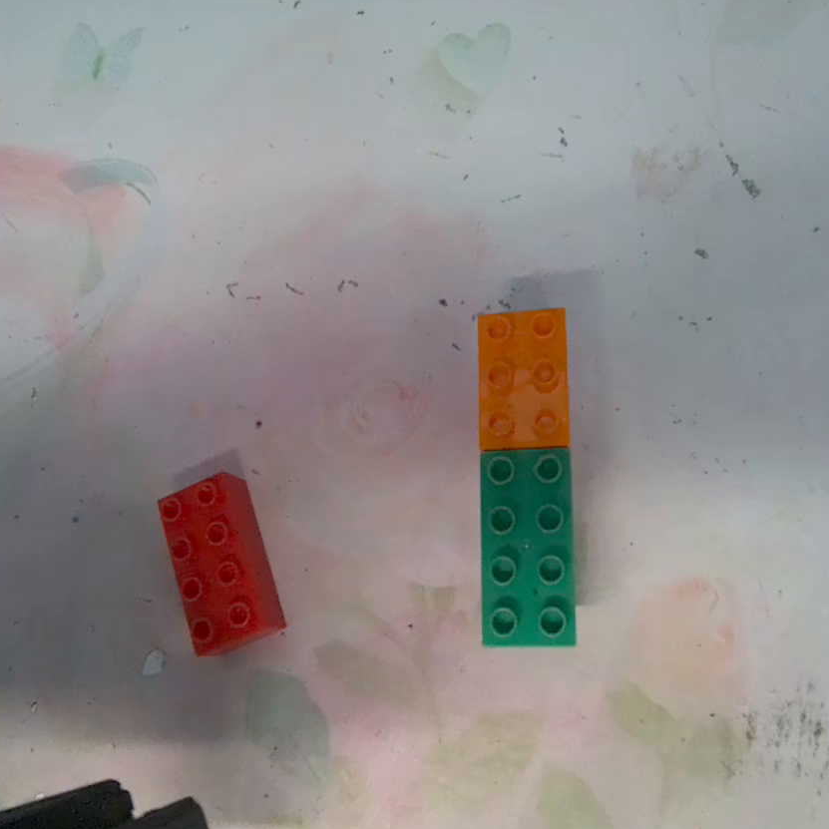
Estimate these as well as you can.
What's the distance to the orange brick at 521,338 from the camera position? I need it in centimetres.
24.7cm
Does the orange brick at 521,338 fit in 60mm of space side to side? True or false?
True
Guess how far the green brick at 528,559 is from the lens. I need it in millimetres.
233mm
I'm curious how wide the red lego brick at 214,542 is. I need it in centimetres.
3.7cm
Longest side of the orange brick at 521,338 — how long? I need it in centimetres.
4.8cm
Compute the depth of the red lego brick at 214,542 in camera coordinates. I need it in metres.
0.275m
